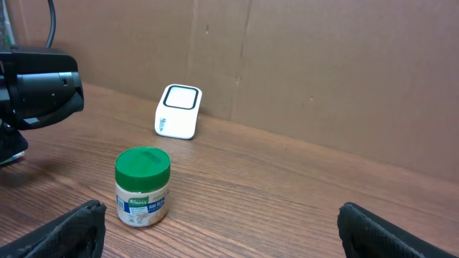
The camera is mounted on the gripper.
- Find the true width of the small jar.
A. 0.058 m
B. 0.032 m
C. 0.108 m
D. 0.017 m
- A. 0.058 m
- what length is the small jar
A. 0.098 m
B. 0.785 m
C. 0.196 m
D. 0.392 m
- A. 0.098 m
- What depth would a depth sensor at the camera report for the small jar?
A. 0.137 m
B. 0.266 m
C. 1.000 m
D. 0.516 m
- B. 0.266 m
